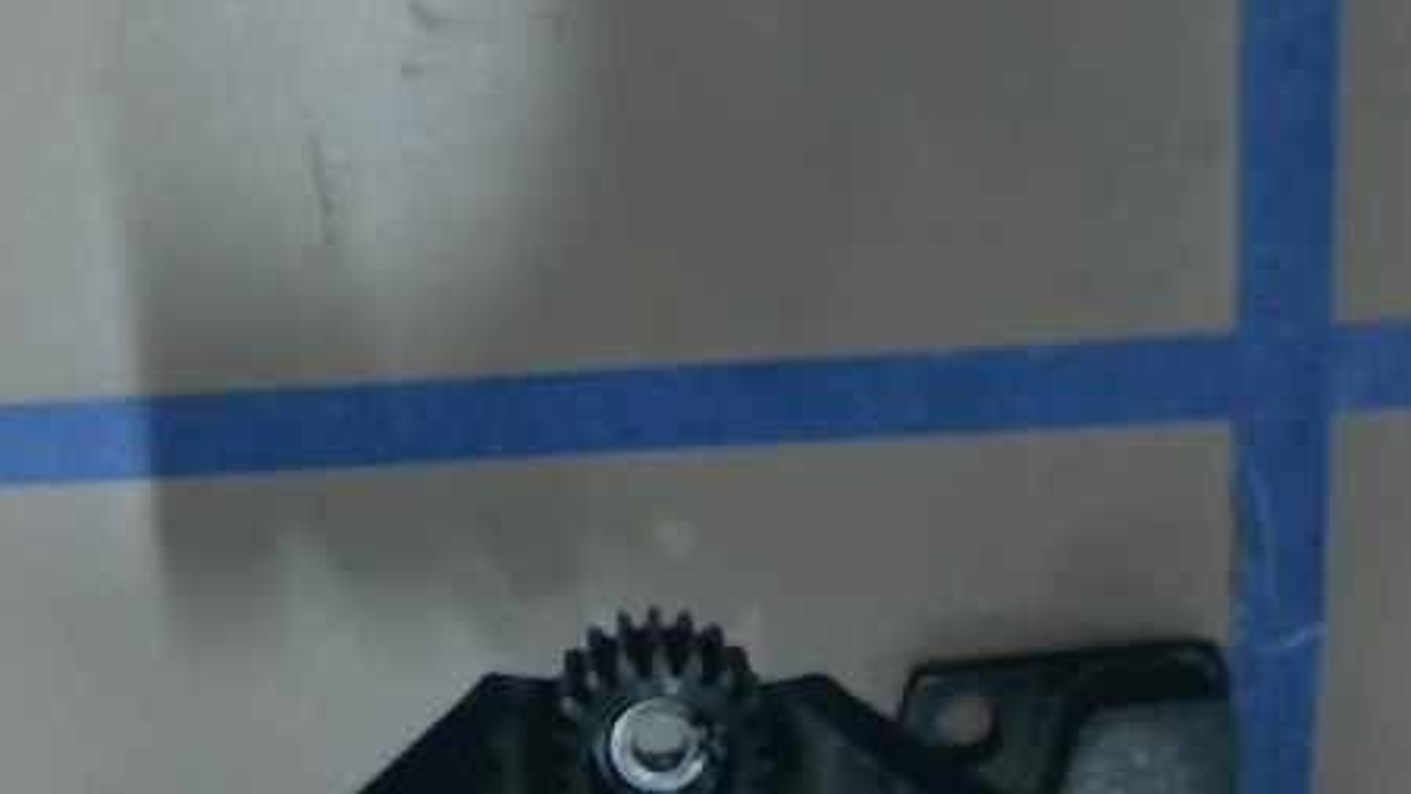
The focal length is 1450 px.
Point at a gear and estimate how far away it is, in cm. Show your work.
Pixel: (663, 710)
Opposite edges: (562, 739), (766, 739)
Span in pixels = 766 − 562 = 204 px
Actual span ≈ 1.9 cm
Distance = focal length × actual span ÷ span in pixels = 1450 × 1.9 ÷ 204 = 13.5 cm
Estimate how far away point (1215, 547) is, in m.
0.162
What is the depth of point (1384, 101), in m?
0.149
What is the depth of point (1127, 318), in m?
0.156
